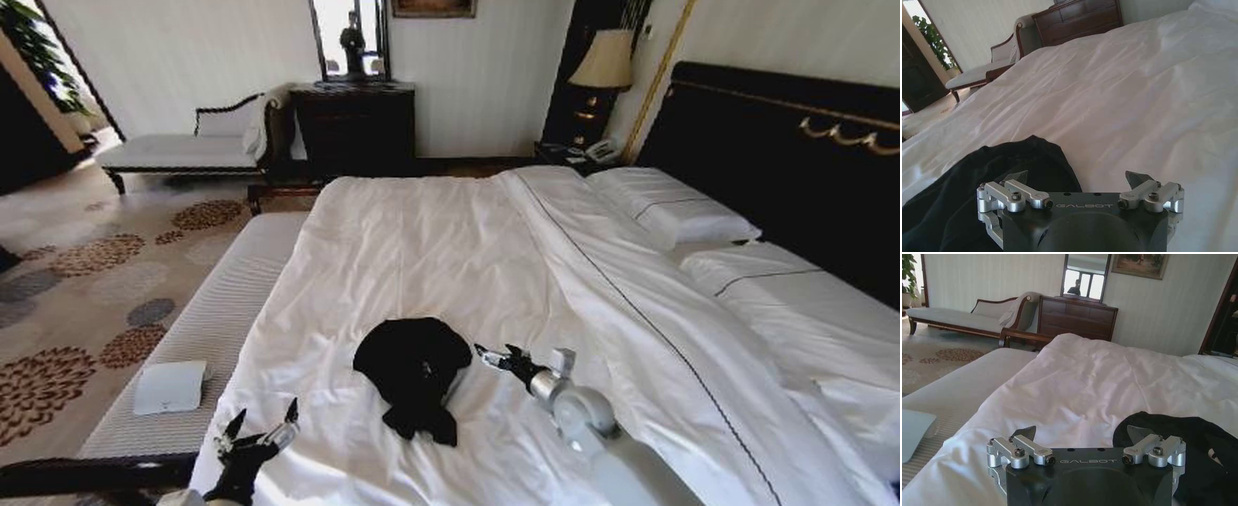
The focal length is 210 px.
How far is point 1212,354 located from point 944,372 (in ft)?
9.243

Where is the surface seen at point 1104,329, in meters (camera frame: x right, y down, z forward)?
(0.496, -0.779, 3.056)

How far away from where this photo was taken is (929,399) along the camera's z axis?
2.766 feet

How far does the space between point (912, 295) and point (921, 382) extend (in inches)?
145.24

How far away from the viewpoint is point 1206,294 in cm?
315.5

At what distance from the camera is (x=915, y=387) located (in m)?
1.786

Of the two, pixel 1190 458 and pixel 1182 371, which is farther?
pixel 1182 371

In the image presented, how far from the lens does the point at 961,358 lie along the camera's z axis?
2.550m

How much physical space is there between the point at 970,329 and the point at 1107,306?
200.0cm

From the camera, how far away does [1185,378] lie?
104.4 cm

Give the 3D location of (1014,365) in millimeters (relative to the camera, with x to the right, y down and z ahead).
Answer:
(-367, -109, 1356)

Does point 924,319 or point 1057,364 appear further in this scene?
point 924,319

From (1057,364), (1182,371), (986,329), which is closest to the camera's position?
(1057,364)

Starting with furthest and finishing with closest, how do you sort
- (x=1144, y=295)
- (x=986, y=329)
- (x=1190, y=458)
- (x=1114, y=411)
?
(x=1144, y=295) → (x=986, y=329) → (x=1114, y=411) → (x=1190, y=458)

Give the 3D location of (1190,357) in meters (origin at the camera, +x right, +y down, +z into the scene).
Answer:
(0.949, -0.203, 1.641)

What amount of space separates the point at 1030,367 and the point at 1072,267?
294.3cm

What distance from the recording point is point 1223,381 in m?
1.060

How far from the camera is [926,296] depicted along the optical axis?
3.594 metres

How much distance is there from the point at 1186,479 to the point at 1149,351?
1.303m

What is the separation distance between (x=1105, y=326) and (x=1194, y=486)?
9.331ft

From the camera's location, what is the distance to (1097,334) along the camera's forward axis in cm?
308.7

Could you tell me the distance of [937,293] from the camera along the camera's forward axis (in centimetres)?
355.3

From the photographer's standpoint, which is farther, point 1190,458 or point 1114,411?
point 1114,411
